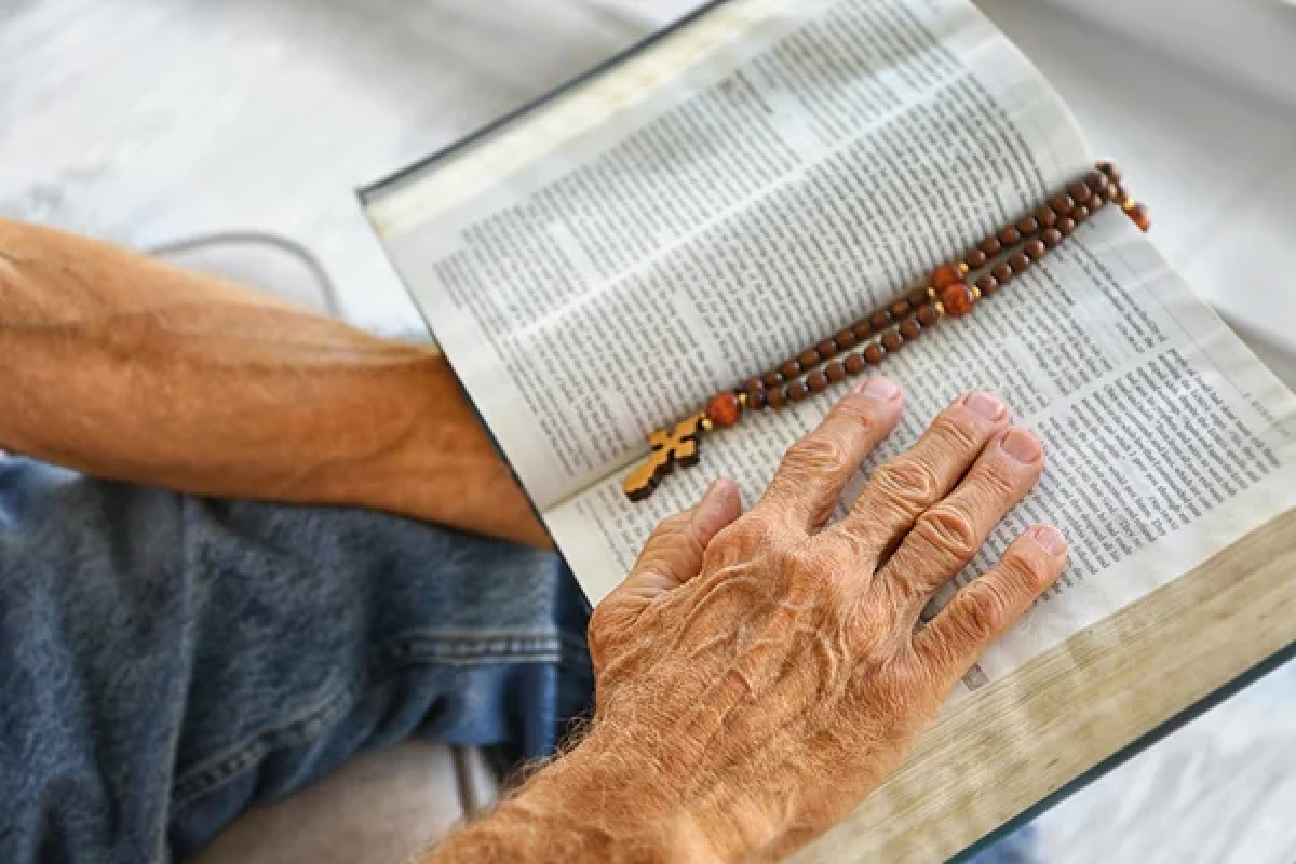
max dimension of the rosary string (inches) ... 9.1
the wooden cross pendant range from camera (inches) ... 30.3
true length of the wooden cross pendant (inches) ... 1.8
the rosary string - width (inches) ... 0.7
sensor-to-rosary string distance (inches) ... 30.2
